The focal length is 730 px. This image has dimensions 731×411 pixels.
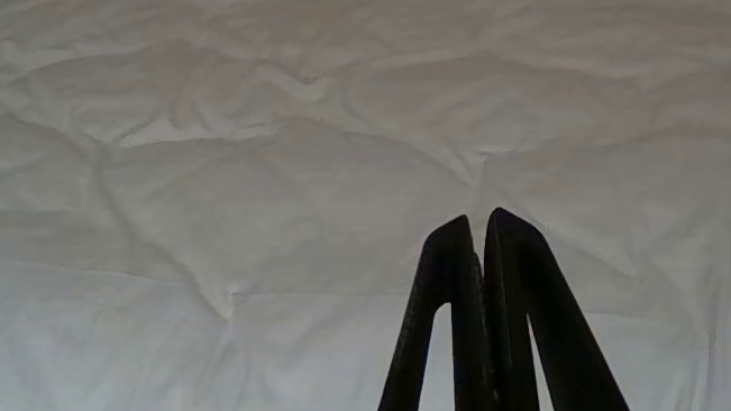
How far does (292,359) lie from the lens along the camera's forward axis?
43.2cm

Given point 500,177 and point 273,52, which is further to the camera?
point 273,52

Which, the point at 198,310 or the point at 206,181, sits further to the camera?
the point at 206,181

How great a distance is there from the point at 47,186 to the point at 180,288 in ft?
0.55

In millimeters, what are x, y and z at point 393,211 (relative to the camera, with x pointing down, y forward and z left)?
(5, 530, -22)

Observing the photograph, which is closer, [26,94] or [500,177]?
[500,177]

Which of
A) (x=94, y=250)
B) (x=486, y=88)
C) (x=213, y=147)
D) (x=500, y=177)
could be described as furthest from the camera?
(x=486, y=88)

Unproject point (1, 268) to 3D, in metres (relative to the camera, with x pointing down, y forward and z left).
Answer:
(0.044, 0.507, 0.243)

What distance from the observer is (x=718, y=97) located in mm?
631

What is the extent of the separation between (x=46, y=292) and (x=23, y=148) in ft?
0.61

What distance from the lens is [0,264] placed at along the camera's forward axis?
1.671 feet

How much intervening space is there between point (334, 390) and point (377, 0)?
526mm

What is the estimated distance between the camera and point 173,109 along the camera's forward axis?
663 millimetres

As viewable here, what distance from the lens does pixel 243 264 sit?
1.626 feet

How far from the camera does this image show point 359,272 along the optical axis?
1.570ft

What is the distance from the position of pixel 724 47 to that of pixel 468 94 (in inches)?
10.55

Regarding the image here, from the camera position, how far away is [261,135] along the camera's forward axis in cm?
62.2

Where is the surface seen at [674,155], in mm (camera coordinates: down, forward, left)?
(-39, 563, -244)

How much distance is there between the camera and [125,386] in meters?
0.43

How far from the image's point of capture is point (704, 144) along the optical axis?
1.885 feet

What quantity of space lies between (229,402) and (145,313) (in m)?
0.09

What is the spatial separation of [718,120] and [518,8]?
0.889 feet

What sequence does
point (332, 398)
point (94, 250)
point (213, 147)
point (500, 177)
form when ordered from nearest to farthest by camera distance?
point (332, 398) < point (94, 250) < point (500, 177) < point (213, 147)
